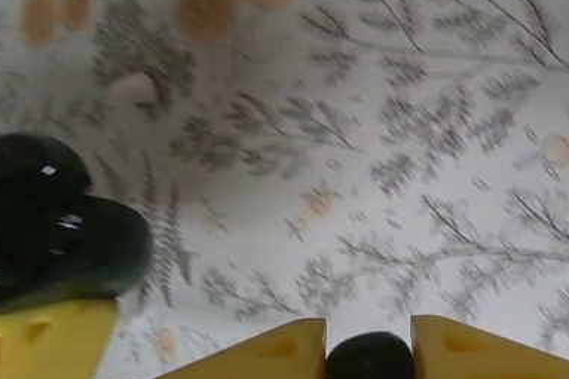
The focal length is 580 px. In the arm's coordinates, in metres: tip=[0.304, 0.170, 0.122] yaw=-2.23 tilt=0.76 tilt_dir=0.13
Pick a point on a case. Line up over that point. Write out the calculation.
Case: pixel (25, 213)
Going straight down, the gripper lands at: (369, 344)
Gap right in the image ~ -0.100 m
Gap up in the image ~ 0.018 m
Image right, in the arm's axes = (cos(yaw), sin(yaw)) = (cos(-2.23), sin(-2.23)) = (-0.612, -0.790)
Image up, in the arm's axes = (-sin(yaw), cos(yaw)) = (0.790, -0.612)
Move = gap right * image right + gap up * image up = -0.100 * (-0.612, -0.790) + 0.018 * (0.790, -0.612) = (0.075, 0.068) m
New position = tip + move = (0.304, 0.170) + (0.075, 0.068) = (0.379, 0.238) m
Distance to move = sqrt(0.075**2 + 0.068**2) = 0.101 m
Lined up before moving (within 0.02 m)? 0.101 >= 0.02, so no
